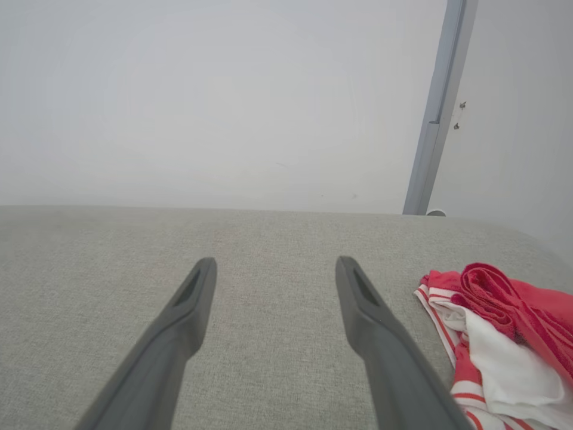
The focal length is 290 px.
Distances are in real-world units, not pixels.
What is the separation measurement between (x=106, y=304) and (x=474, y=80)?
66.7cm

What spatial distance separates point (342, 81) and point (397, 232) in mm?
298

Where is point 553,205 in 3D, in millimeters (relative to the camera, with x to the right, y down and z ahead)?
(586, -22, 658)

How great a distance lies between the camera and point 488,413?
186mm

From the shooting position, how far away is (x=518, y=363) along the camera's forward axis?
19.9cm

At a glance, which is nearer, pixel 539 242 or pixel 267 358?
pixel 267 358

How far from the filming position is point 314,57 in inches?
20.29

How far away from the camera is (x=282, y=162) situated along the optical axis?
615 millimetres

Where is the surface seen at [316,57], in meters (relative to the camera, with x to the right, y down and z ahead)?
(0.053, -0.277, 0.515)

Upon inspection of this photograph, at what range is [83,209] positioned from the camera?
487mm

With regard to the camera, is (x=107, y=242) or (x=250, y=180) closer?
(x=107, y=242)

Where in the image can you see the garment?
(533, 335)

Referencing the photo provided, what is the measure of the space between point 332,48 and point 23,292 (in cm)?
56.3

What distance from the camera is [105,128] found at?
1.955 feet

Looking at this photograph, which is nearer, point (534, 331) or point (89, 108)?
point (534, 331)

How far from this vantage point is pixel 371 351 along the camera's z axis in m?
0.08

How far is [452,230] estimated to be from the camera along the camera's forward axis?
0.42 metres

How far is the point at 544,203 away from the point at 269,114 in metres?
0.63
